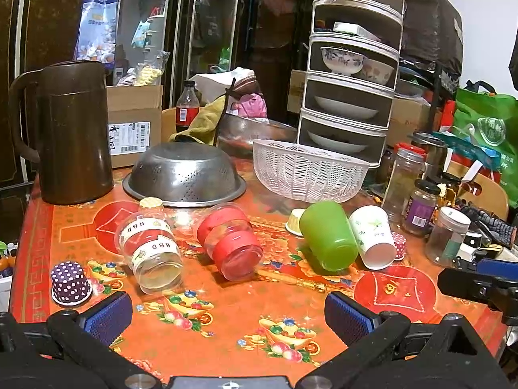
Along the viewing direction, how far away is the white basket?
~49.5 cm
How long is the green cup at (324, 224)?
~10.1 cm
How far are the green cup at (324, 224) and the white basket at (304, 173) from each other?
~13.9 cm
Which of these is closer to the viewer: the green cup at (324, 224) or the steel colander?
the green cup
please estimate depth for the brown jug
~47.5 cm
